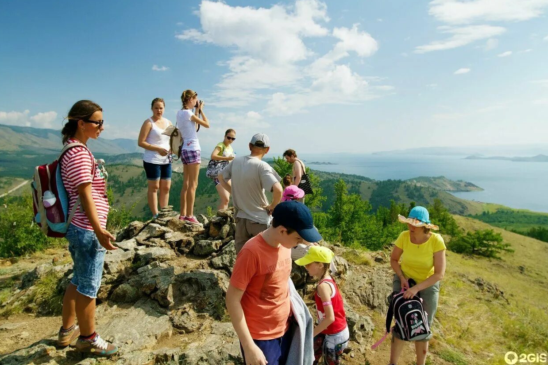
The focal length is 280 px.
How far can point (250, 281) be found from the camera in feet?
8.08

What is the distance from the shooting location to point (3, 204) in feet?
55.1

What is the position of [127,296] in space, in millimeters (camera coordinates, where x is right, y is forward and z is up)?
(-2740, 5141, -2117)

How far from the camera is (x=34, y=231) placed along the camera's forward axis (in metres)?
14.8

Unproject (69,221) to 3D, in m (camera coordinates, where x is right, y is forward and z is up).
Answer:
(-2.24, 3.01, -0.43)

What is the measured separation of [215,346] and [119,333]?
1490mm

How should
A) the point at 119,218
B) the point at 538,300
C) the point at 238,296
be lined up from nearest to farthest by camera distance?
1. the point at 238,296
2. the point at 119,218
3. the point at 538,300

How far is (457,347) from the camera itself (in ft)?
19.4

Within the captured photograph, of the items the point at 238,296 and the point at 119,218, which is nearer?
the point at 238,296

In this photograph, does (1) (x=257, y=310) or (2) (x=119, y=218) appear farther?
(2) (x=119, y=218)

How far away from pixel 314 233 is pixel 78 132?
9.47 ft

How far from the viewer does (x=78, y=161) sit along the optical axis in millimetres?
2958

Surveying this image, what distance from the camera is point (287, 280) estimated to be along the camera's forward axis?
269 centimetres

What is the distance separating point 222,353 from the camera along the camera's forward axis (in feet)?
12.8

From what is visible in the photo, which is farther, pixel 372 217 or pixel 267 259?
pixel 372 217

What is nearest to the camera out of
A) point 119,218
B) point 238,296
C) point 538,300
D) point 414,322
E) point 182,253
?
point 238,296

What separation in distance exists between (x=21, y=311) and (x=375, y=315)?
710cm

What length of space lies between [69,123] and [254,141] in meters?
2.41

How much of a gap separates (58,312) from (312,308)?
189 inches

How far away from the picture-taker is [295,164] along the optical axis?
717 centimetres

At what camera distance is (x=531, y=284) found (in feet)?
124

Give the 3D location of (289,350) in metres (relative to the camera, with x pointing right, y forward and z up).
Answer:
(0.15, 2.73, -1.65)

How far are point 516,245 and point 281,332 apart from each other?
261 feet
